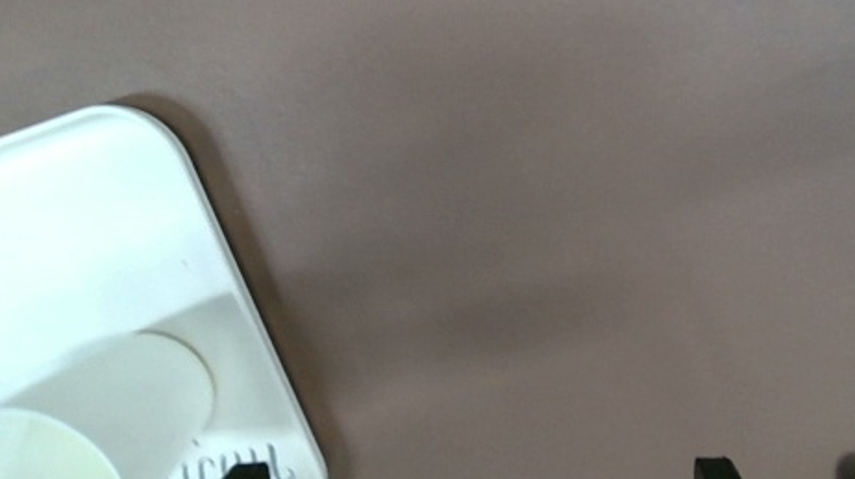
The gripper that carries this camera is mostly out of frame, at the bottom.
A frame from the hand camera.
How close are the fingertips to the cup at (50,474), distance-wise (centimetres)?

Approximately 24.7 centimetres.

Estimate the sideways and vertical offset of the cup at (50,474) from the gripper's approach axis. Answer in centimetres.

Left: 19.4 centimetres; down: 7.0 centimetres.

